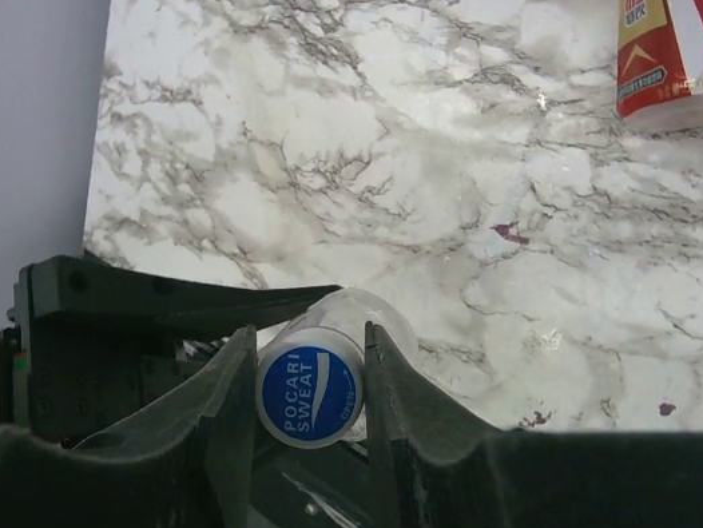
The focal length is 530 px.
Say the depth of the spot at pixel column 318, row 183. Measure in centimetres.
45.9 centimetres.
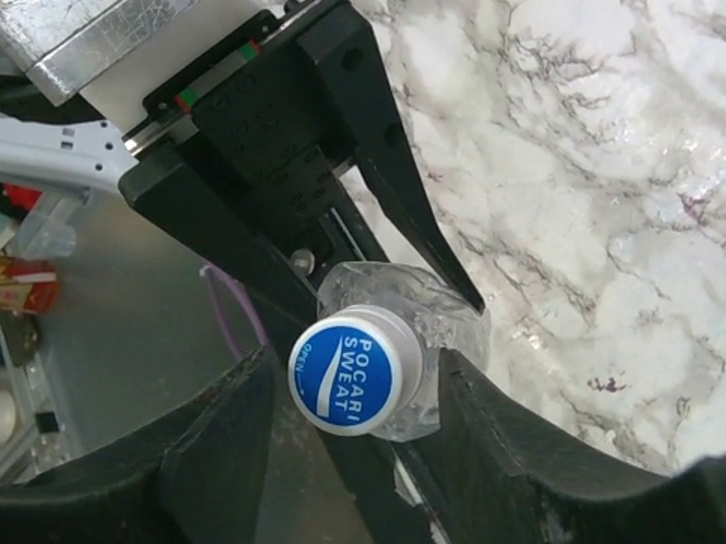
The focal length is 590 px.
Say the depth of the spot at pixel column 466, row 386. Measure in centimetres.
11.1 centimetres.
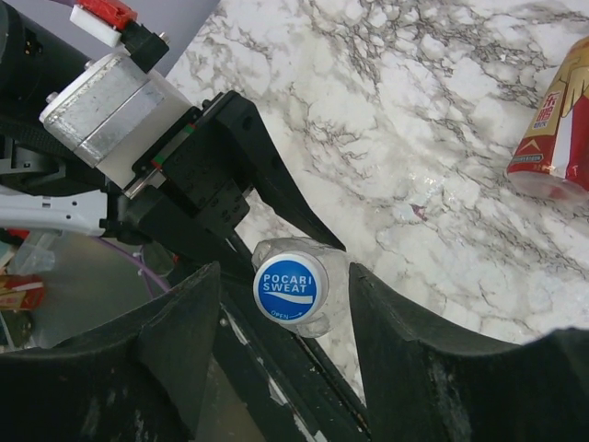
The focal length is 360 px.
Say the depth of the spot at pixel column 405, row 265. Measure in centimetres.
43.3 centimetres.
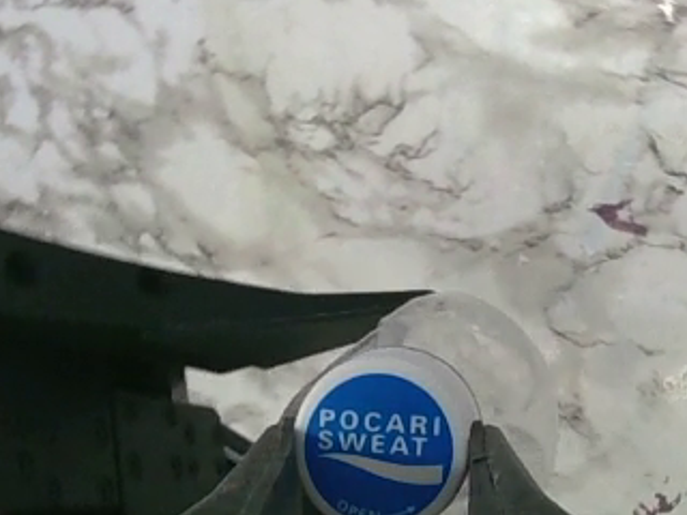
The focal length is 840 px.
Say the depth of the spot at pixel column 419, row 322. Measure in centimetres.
21.1 centimetres.
